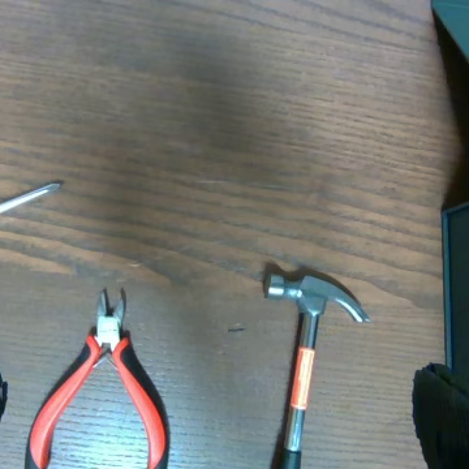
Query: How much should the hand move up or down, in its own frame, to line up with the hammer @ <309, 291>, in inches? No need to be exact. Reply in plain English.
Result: The TCP, moving up or down in the tool frame to center on the hammer @ <309, 291>, needs to go 3 inches down.
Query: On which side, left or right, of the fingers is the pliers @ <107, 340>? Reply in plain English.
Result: The lateral correction needed for the pliers @ <107, 340> is to the left.
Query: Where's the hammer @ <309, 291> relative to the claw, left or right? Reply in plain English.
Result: With respect to the fingers, the hammer @ <309, 291> is located on the right.
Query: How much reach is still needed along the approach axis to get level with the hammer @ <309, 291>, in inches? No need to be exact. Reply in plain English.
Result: Projected onto the approach axis, the distance from the fingertips to the hammer @ <309, 291> comes to 6 inches.
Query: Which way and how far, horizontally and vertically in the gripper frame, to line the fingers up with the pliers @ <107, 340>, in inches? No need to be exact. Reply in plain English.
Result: The sideways and vertical offset from the gripper's axis to the pliers @ <107, 340> is 2 inches to the left and 4 inches down.
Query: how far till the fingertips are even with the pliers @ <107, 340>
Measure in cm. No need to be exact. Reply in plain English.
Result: The fingertips would draw even with the pliers @ <107, 340> after a forward move of 13 centimetres.
